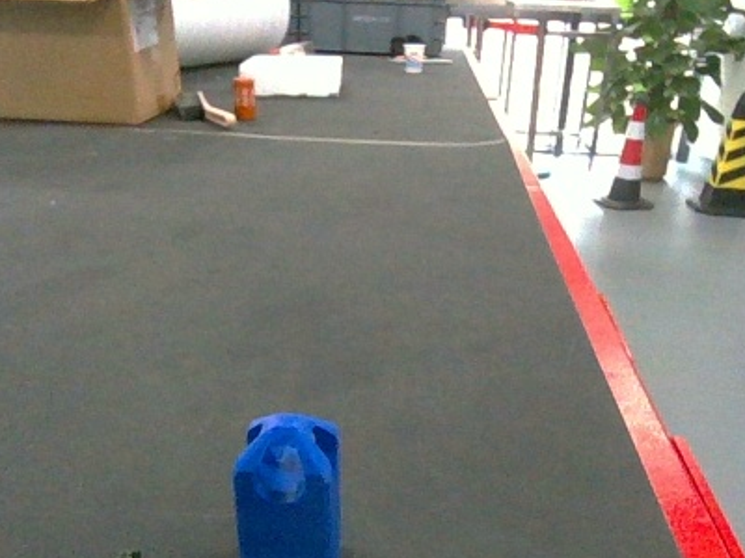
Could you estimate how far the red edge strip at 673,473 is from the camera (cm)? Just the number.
48.1
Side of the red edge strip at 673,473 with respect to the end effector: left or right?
right
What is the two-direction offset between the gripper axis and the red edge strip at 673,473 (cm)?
right by 17.2, down by 22.5
